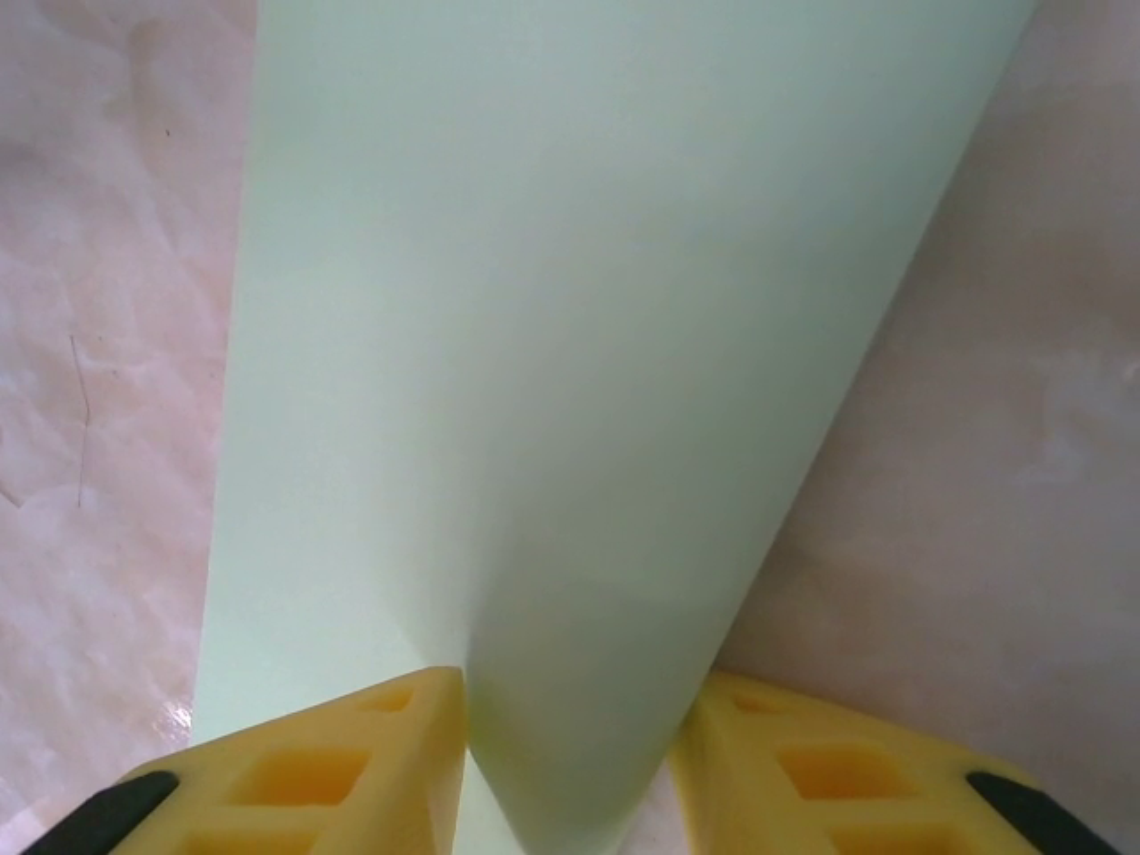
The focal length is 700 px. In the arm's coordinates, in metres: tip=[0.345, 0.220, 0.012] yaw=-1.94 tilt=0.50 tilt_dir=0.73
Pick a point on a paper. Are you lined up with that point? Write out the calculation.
Paper: at (576, 253)
Where the gripper would land: (575, 699)
Offset right in the image ≈ 0.000 m
Offset up in the image ≈ 0.058 m
Image right, in the arm's axes = (cos(yaw), sin(yaw)) = (cos(-1.94), sin(-1.94)) = (-0.361, -0.933)
Image up, in the arm's axes = (-sin(yaw), cos(yaw)) = (0.933, -0.361)
Move = offset right · image right + offset up · image up = 0.000 · (-0.361, -0.933) + 0.058 · (0.933, -0.361) = (0.054, -0.021) m
Goal = tip + move = (0.345, 0.220) + (0.054, -0.021) = (0.399, 0.199) m
Length of the move = √(0.054² + (-0.021)²) = 0.058 m
Lined up (within 0.02 m)? 0.058 ≥ 0.02, so no
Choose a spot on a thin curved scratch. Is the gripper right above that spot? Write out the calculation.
Thin curved scratch: at (84, 428)
Where the gripper would land: (575, 699)
Offset right in the image ≈ -0.109 m
Offset up in the image ≈ 0.026 m
Image right, in the arm's axes = (cos(yaw), sin(yaw)) = (cos(-1.94), sin(-1.94)) = (-0.361, -0.933)
Image up, in the arm's axes = (-sin(yaw), cos(yaw)) = (0.933, -0.361)
Move = offset right · image right + offset up · image up = -0.109 · (-0.361, -0.933) + 0.026 · (0.933, -0.361) = (0.064, 0.092) m
Goal = tip + move = (0.345, 0.220) + (0.064, 0.092) = (0.409, 0.312) m
Length of the move = √(0.064² + 0.092²) = 0.112 m
Lined up (within 0.02 m)? 0.112 ≥ 0.02, so no
